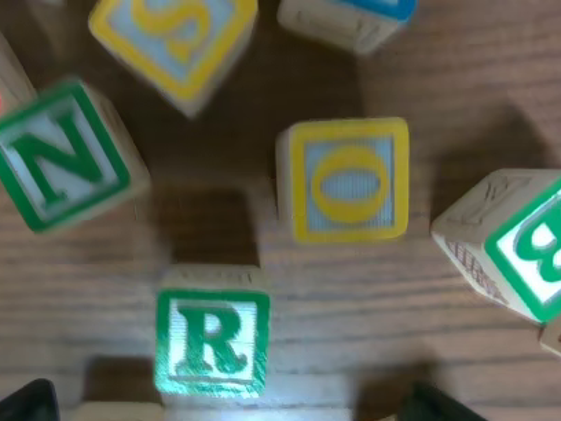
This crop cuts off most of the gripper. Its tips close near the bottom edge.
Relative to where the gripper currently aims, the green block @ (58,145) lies 0.039 metres to the left and 0.047 metres up.
